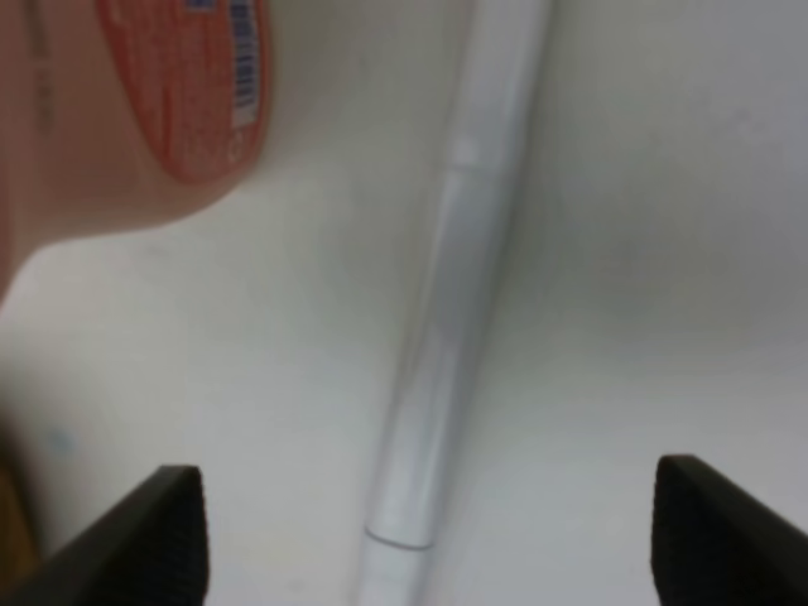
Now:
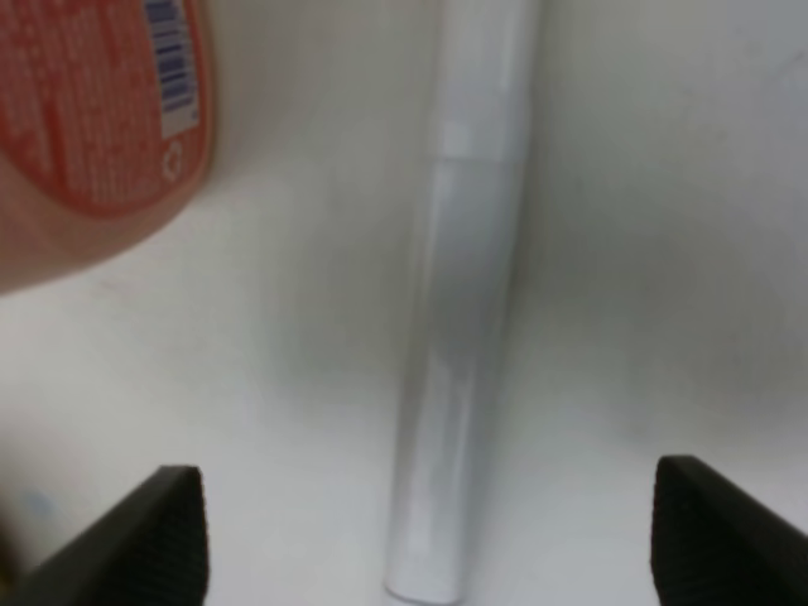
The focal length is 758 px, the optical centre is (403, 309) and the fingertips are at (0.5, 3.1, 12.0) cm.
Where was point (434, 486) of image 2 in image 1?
[416, 447]
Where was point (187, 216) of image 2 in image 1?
[234, 196]
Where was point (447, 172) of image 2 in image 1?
[455, 178]
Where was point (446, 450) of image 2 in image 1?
[429, 413]
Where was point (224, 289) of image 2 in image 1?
[254, 262]
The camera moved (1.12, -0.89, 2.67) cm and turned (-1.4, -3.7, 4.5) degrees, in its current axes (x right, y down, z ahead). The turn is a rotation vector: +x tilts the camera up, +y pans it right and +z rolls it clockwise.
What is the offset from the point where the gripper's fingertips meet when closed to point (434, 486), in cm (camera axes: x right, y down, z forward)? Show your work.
Same point in image 1: (416, 447)
Lens distortion: small
With the camera's turn undone = (416, 447) rotated by (1.4, 3.7, -4.5) degrees = (475, 425)
Shift in y = 425 - 486 = -61 px
Pixels from centre = 425 - 309 = 116 px
Depth = (focal length * move down - pixels from centre * move ahead) / shift = (758 * (-0.89) - 116 * 2.67) / (-61) = (-674.62 - 309.72) / (-61) = -984.34 / (-61) = 16.1 cm
Right of the camera = (x - centre x) * depth / focal length = (434 - 403) * 16.1 / 758 = 0.7 cm
Down from the camera = (y - centre y) * depth / focal length = (486 - 309) * 16.1 / 758 = 3.8 cm
From the fingertips = (right, down, depth) - fingertips = (0.7, 3.8, 16.1) - (0.5, 3.1, 12.0) = (0.2, 0.7, 4.1) cm
Between the fingers? no
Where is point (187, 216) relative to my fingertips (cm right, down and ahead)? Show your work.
Same point in image 1: (234, 196)
Lens distortion: small
With the camera's turn undone = (234, 196) rotated by (1.4, 3.7, -4.5) degrees = (275, 190)
Shift in x = 275 - 187 = 88 px
Pixels from centre = 275 - 403 = -128 px
Depth = (focal length * move right - pixels from centre * move ahead) / shift = (758 * 1.12 - (-128) * 2.67) / 88 = (848.96 - (-341.76)) / 88 = 1190.72 / 88 = 13.5 cm
Right of the camera = (x - centre x) * depth / focal length = (187 - 403) * 13.5 / 758 = -3.8 cm
Down from the camera = (y - centre y) * depth / focal length = (216 - 309) * 13.5 / 758 = -1.7 cm
From the fingertips = (right, down, depth) - fingertips = (-3.8, -1.7, 13.5) - (0.5, 3.1, 12.0) = (-4.3, -4.8, 1.5) cm
Between the fingers? no
